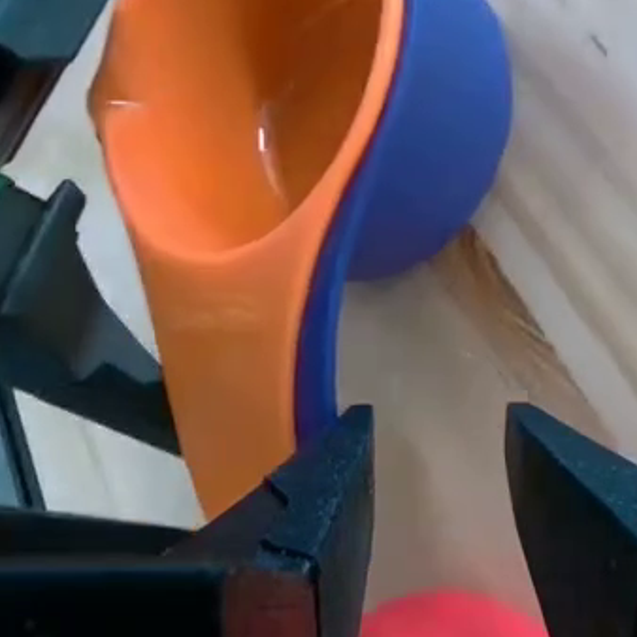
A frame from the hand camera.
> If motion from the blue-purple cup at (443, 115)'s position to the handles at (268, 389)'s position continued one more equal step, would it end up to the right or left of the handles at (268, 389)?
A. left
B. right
A
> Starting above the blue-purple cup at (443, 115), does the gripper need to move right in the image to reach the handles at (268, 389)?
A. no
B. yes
A
